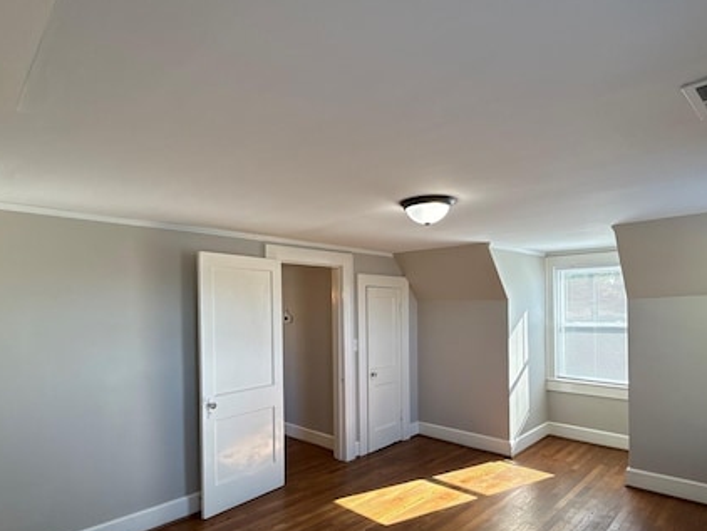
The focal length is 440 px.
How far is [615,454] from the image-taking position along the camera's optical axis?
453cm

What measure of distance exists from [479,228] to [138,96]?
2870 millimetres

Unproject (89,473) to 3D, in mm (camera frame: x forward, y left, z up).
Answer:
(2793, 1787, -1413)

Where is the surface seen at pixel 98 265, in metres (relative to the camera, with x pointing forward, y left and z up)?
(3.00, 1.76, -0.02)

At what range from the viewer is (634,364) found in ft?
12.5

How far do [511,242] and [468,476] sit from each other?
2.36m

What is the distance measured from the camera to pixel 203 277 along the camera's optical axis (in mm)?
3388

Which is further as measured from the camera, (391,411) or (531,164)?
(391,411)

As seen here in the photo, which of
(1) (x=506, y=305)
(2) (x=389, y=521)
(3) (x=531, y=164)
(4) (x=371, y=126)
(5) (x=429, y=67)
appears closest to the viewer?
(5) (x=429, y=67)

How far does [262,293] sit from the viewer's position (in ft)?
12.5

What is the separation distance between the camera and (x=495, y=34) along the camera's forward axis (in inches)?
44.9

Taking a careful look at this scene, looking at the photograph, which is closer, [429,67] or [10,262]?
[429,67]

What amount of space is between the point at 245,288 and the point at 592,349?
4.04m

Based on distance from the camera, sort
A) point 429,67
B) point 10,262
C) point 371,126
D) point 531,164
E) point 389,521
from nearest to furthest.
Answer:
1. point 429,67
2. point 371,126
3. point 531,164
4. point 10,262
5. point 389,521

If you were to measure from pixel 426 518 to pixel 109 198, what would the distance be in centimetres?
312

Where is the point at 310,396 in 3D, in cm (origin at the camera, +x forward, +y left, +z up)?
(514, 53, -161)

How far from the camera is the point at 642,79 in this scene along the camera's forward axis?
1363 mm

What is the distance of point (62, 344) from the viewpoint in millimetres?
2785

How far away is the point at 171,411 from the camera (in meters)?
3.24

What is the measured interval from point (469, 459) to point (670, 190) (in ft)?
10.5

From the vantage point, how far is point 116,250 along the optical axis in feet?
10.2

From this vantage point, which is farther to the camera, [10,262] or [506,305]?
[506,305]

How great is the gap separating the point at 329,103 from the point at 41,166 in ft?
4.75
